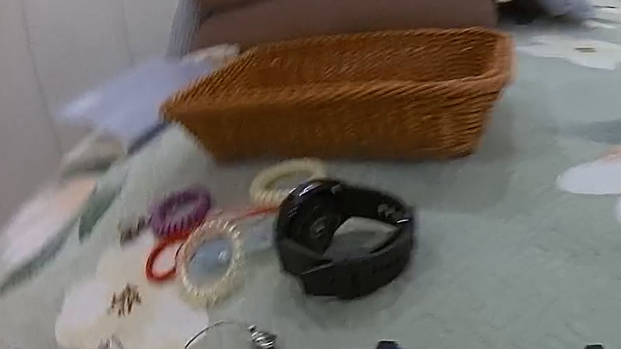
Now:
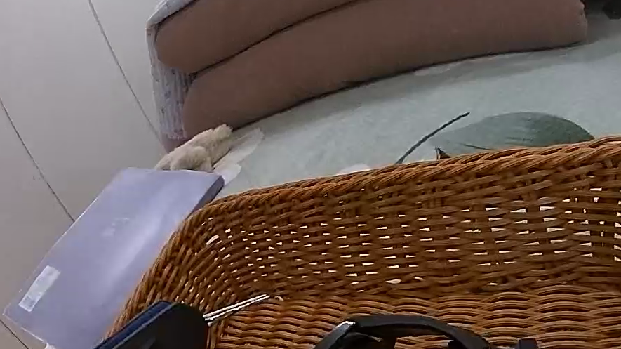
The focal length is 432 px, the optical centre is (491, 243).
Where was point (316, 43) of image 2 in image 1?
[314, 5]
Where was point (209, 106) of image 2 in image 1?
[226, 33]
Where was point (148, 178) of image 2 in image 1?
[177, 64]
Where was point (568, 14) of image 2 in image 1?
[481, 13]
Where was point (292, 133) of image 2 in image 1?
hidden
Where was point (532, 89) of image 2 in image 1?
hidden
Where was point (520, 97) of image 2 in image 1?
hidden
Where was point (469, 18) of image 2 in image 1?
[418, 6]
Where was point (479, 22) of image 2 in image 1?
[424, 9]
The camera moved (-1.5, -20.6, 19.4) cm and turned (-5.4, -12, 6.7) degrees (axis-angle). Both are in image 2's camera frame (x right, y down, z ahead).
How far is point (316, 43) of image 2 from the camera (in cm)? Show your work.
Match in image 1: (314, 5)
Lens distortion: too large to triangulate
Depth by eye ≈ 46.0 cm
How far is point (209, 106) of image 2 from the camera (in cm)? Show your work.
Match in image 1: (226, 33)
Lens distortion: too large to triangulate
Depth by eye ≈ 50.8 cm
